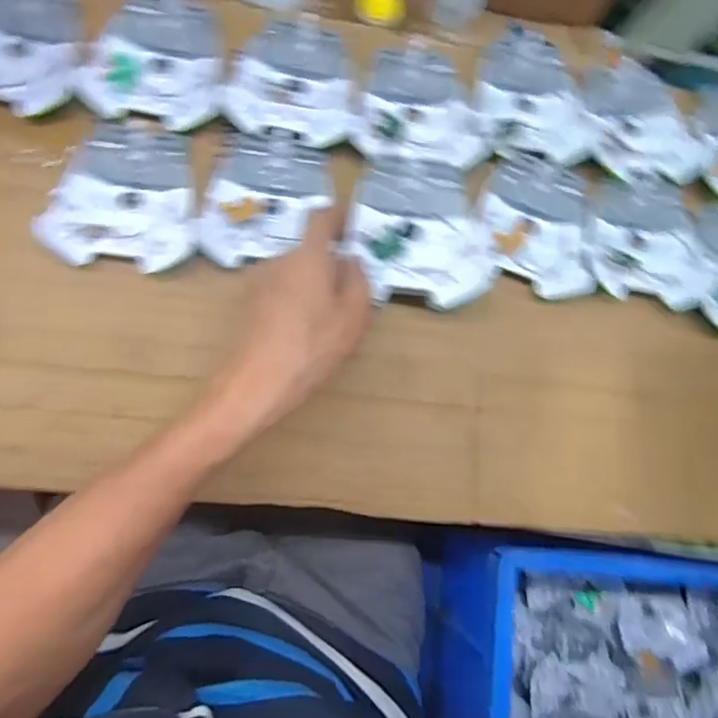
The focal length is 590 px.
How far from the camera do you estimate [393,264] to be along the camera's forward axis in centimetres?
42.3

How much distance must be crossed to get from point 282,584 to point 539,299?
32.7cm

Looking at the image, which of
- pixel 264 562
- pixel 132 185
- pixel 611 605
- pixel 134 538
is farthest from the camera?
pixel 611 605

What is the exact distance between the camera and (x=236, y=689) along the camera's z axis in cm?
41.0

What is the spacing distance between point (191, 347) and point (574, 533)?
31.9 centimetres

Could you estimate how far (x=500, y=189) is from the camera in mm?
473

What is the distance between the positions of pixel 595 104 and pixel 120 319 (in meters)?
0.420

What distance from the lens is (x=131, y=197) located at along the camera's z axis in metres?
0.429

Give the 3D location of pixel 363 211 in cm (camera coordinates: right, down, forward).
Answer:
(0.3, -10.7, 42.1)

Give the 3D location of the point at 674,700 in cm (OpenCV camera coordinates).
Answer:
(34.4, 37.0, 68.7)

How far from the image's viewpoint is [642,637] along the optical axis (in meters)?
0.670

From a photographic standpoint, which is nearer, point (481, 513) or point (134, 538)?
point (134, 538)

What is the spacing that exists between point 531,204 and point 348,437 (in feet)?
0.781

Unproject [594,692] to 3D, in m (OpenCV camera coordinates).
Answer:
(0.251, 0.354, 0.670)

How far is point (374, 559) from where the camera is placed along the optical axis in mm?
562

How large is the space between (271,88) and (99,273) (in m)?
0.197

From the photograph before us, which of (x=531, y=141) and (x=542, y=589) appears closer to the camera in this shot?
(x=531, y=141)

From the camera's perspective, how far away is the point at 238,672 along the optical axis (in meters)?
0.520

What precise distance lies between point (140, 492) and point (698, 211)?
1.591ft

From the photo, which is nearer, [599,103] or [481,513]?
[481,513]

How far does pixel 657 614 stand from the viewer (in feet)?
2.295

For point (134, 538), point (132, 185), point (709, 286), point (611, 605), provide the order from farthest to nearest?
point (611, 605) > point (709, 286) > point (132, 185) > point (134, 538)

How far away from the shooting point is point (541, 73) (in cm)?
48.9
